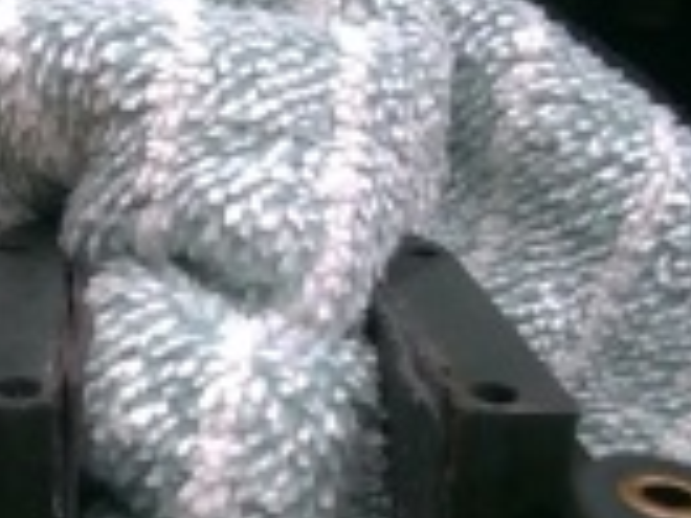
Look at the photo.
Prompt: Measure how far the surface at (196, 483) and the surface at (337, 86) are from each other.
Response: 3 cm

Prompt: How far is the surface at (489, 159) from where the picture was taken?
Response: 10 cm

Prompt: distance the surface at (489, 159) and the surface at (311, 154)
Response: 2 cm

Prompt: Looking at this photo, what's the depth of the surface at (541, 295)?
Response: 10 cm

Prompt: What is the distance between the camera and the surface at (311, 154)?
Response: 9 cm

Prompt: I'm wondering how far the surface at (541, 138) is from the surface at (295, 504).
Response: 4 cm

Prompt: Give me the depth of the surface at (337, 86).
Response: 9 cm

Prompt: Estimate how far from the lens the surface at (196, 483) is.
Response: 8 cm

